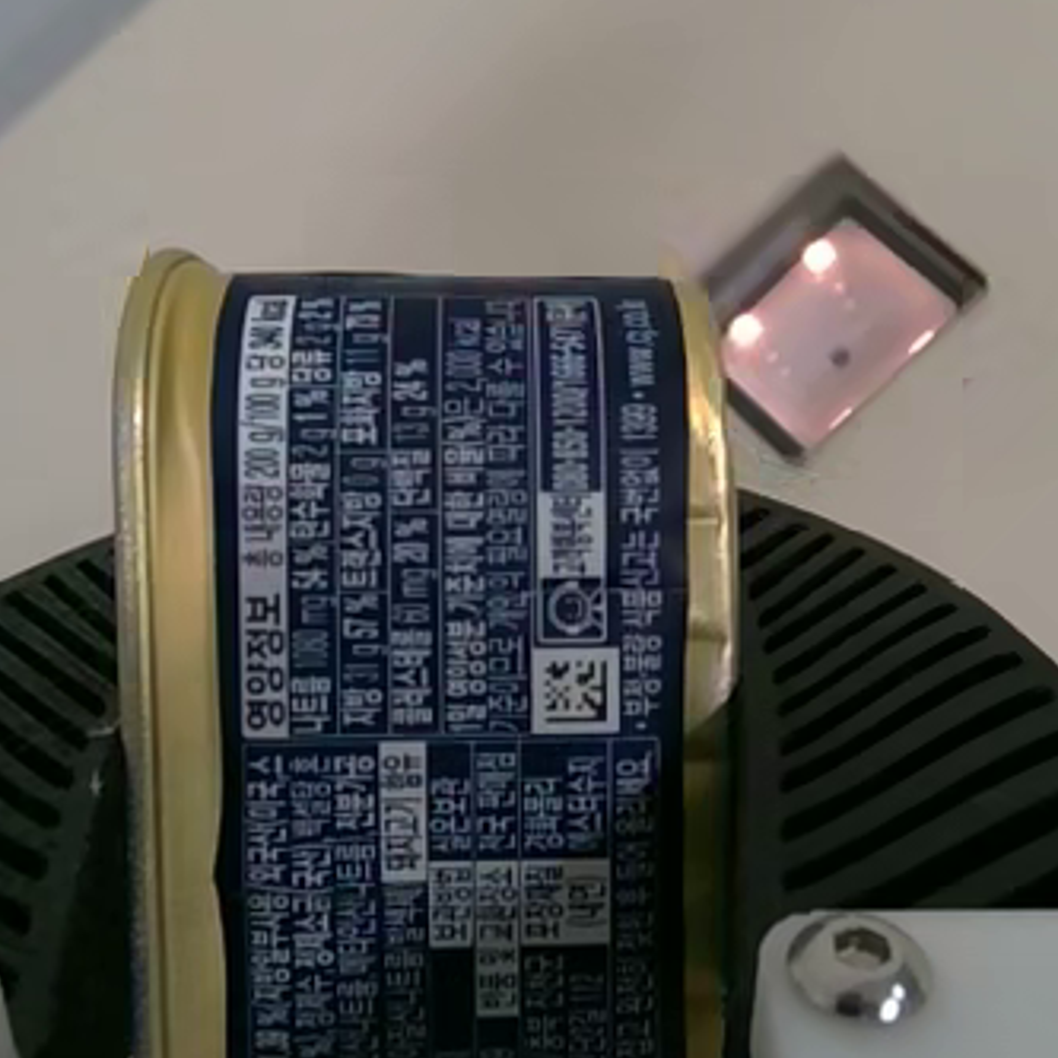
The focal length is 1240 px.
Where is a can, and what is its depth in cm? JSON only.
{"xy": [455, 786], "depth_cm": 9.7}
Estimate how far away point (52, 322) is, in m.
0.369
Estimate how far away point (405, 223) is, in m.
0.344
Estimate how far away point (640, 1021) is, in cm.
9.9
